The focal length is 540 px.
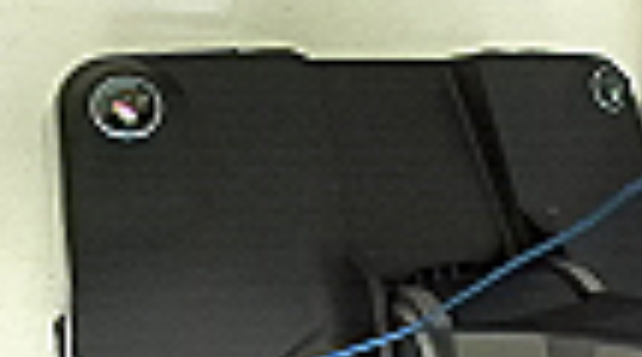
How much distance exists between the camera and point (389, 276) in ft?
1.643

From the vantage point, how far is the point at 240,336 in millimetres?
439

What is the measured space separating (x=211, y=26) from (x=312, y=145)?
39.8cm

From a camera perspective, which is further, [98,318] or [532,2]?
[532,2]

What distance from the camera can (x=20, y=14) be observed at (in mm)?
734

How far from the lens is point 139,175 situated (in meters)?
0.457

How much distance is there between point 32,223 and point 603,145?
691mm

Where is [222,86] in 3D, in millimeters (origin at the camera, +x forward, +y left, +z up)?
(491, 86, 82)

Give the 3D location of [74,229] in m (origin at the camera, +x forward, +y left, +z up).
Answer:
(0.437, 0.188, -0.039)

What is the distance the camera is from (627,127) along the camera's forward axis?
24.54 inches

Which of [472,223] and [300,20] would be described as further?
[300,20]

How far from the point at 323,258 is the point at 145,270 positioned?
0.465 ft

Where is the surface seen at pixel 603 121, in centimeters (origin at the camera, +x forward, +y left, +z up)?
(61.1, -33.6, 6.7)

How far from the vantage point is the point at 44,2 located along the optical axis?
2.444 feet

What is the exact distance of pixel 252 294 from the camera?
0.448 m

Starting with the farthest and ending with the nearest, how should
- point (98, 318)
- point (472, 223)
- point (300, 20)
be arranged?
point (300, 20) → point (472, 223) → point (98, 318)

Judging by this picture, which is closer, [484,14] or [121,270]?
[121,270]

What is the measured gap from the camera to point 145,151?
18.20 inches

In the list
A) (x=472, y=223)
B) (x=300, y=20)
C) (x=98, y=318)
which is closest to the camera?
(x=98, y=318)

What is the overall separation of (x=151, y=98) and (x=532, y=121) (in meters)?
0.391

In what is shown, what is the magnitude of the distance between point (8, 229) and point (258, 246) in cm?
39.3

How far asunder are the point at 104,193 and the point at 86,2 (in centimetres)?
42.3

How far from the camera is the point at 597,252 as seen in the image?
552mm
